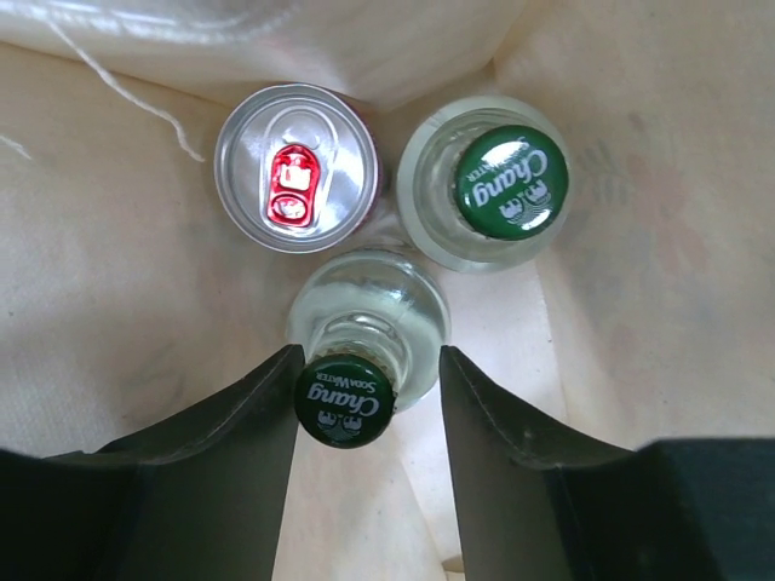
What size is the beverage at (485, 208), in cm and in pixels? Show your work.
Actual span ≈ 6.0 cm
Opposite edges: (478, 96), (490, 270)
Apparent span = √((490 − 478)² + (270 − 96)²) = 174 px
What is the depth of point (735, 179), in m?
0.10
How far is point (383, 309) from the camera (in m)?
0.16
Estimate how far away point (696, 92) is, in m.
0.09
